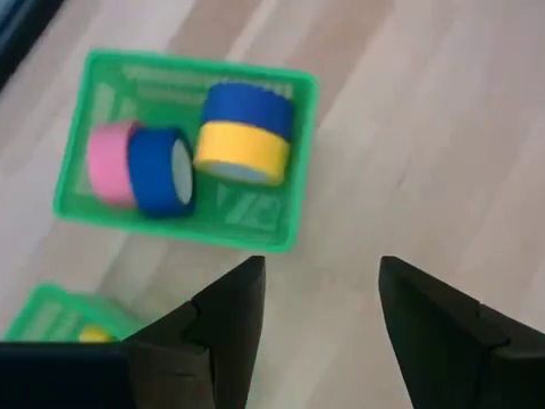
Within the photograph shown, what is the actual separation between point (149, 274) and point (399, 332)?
0.740 feet

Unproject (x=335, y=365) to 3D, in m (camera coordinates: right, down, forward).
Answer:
(0.045, 0.115, 0.260)

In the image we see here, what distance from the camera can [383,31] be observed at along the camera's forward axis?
0.29m

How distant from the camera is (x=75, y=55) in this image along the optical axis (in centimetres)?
30.2

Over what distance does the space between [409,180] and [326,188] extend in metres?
0.06

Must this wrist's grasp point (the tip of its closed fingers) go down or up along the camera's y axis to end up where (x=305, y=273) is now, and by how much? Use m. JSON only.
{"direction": "down", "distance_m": 0.030}

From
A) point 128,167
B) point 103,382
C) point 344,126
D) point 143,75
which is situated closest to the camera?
point 103,382

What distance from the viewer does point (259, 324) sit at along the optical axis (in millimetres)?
94

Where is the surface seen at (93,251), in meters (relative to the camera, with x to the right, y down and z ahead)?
(-0.135, 0.036, 0.281)

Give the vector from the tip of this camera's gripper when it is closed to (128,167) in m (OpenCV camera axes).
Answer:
(-0.102, -0.043, 0.117)

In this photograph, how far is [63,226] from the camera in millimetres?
285

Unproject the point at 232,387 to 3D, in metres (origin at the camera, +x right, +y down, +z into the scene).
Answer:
(-0.008, 0.036, 0.071)

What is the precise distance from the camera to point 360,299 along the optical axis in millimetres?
264

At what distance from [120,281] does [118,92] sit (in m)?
0.14

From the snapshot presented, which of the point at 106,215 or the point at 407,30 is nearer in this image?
the point at 106,215

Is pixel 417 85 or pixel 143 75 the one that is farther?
pixel 417 85

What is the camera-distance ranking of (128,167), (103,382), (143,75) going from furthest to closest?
(143,75), (128,167), (103,382)

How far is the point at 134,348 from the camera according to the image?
1.40 inches

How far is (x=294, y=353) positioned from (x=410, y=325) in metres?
0.20

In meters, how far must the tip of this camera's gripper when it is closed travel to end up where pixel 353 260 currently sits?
0.17

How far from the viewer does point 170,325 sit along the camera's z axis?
0.06m

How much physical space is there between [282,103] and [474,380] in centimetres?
19.2

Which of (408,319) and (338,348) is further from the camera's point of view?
(338,348)

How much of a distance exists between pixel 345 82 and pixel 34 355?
283 mm

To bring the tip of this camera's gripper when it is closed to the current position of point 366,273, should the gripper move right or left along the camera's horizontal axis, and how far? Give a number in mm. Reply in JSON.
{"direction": "right", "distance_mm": 54}

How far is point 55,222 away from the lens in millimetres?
286

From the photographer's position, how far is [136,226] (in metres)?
0.24
